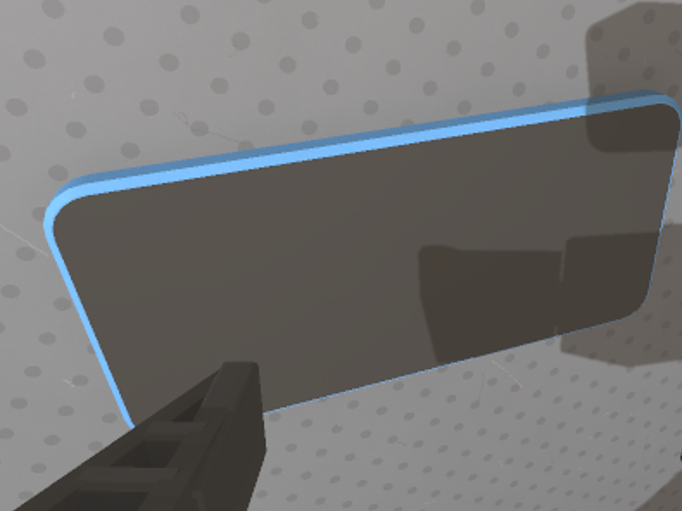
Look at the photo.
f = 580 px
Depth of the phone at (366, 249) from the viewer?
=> 0.148 m
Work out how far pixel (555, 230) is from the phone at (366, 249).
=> 0.054 m
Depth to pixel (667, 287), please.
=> 0.191 m
